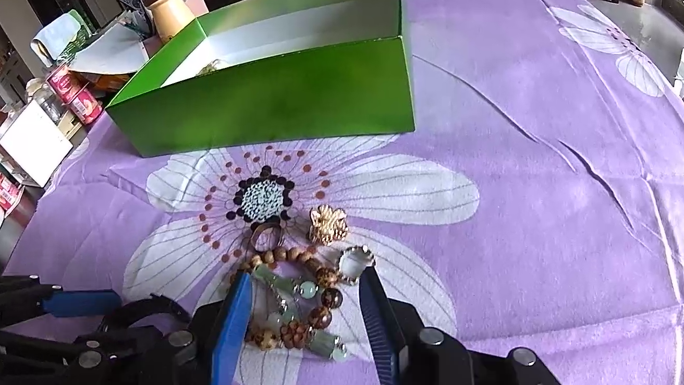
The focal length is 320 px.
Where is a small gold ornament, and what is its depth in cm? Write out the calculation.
Pixel: (328, 229)
Edges: (327, 244), (330, 206)
Size in pixels = sqrt((330 - 327)**2 + (244 - 206)**2) = 38 px
True size ~ 2.2 cm
Depth = focal length * true size / size in pixels = 320 * 2.2 / 38 = 18.5 cm
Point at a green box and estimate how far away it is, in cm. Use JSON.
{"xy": [319, 57], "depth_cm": 18.2}
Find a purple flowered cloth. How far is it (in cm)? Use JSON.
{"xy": [551, 210], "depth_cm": 14.4}
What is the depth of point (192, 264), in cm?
20.3
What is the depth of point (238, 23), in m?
0.375
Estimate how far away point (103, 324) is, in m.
0.182
